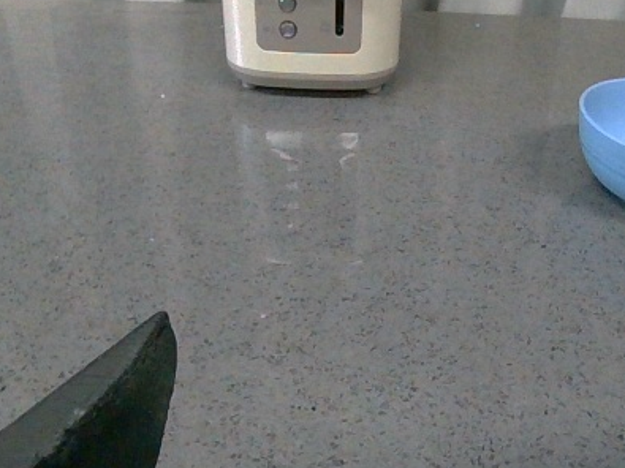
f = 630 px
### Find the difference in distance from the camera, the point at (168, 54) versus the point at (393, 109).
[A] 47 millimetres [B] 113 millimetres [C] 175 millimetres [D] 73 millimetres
B

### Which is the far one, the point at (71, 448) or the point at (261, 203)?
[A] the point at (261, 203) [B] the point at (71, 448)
A

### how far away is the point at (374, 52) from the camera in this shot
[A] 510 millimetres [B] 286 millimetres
A

